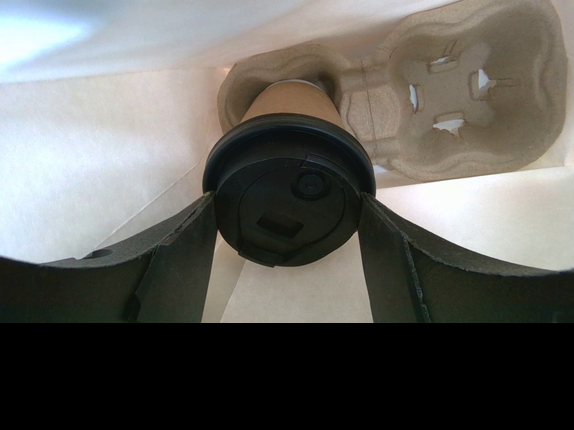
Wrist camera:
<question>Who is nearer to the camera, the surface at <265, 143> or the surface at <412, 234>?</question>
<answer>Going with the surface at <412, 234>.</answer>
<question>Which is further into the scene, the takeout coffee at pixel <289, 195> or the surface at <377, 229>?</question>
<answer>It would be the takeout coffee at pixel <289, 195>.</answer>
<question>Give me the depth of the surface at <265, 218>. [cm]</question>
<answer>Somewhere near 14.3 centimetres.</answer>
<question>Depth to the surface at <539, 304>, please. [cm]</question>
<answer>Approximately 4.4 centimetres.</answer>
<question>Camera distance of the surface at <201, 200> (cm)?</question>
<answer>Approximately 12.7 centimetres.</answer>
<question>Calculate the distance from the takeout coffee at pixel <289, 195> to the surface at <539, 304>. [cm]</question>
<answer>approx 9.8 centimetres</answer>
